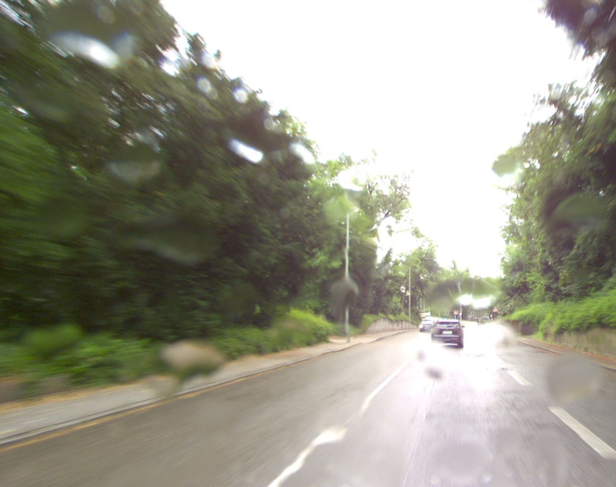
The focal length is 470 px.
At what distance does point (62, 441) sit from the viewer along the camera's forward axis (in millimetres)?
7585

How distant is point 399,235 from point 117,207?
4974 centimetres

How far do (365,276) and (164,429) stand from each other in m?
35.4

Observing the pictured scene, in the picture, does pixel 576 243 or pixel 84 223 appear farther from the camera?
pixel 576 243

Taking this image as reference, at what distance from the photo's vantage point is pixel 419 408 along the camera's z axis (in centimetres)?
785

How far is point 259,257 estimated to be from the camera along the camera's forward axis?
19005 mm

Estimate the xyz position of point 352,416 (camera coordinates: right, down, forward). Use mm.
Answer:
(692, 2720, 7351)

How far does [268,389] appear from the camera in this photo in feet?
38.8

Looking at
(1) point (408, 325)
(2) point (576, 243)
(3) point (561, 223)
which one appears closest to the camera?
(2) point (576, 243)

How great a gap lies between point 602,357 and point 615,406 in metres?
10.3

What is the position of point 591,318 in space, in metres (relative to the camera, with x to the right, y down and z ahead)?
(11.89, 2.95, 17.49)

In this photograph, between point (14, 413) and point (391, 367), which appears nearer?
point (14, 413)

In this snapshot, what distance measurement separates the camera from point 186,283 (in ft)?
52.5

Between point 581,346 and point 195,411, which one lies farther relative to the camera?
point 581,346

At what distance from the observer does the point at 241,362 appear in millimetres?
18385

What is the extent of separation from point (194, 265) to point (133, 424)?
26.3 ft

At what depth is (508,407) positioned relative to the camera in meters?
7.32

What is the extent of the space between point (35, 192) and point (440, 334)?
1863 cm

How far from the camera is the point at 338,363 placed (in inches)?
697

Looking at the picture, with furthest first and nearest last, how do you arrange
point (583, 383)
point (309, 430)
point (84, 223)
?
point (84, 223) → point (583, 383) → point (309, 430)

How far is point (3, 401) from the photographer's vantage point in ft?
34.0

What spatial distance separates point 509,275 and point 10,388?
45268mm

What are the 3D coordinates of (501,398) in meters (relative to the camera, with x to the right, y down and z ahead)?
(3.68, 2.92, 8.21)
